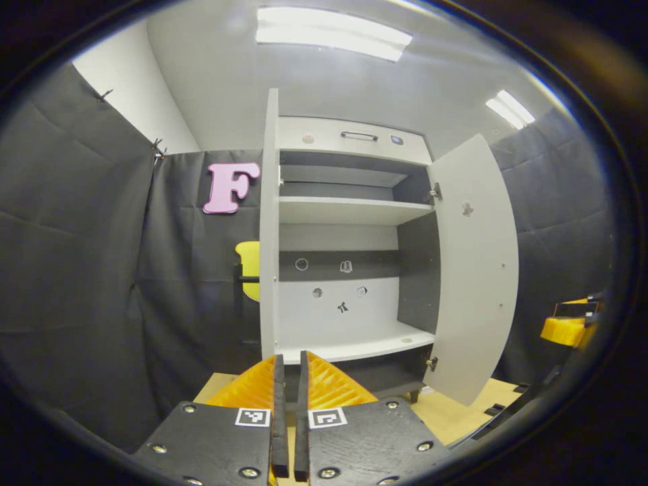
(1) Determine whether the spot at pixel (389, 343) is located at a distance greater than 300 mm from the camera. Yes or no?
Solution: Yes
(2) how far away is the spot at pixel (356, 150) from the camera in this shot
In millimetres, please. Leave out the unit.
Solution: 513
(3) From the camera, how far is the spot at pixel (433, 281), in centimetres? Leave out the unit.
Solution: 66.3
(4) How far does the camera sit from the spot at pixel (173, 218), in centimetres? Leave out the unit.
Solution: 85.9
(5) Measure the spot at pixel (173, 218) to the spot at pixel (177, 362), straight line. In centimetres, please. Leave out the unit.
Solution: 85.2
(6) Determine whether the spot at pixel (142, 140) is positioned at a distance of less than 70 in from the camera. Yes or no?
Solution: Yes
